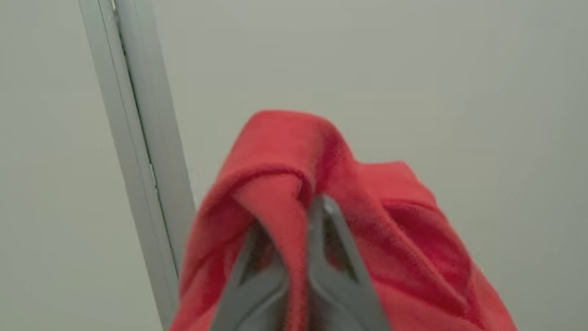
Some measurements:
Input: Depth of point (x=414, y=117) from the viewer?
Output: roughly 68.7 centimeters
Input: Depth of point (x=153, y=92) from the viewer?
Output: roughly 50.9 centimeters
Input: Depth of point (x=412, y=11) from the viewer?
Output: roughly 66.4 centimeters
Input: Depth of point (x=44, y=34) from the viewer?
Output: roughly 45.5 centimeters
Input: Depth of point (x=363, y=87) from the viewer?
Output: roughly 63.8 centimeters
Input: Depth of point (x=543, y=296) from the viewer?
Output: roughly 89.0 centimeters
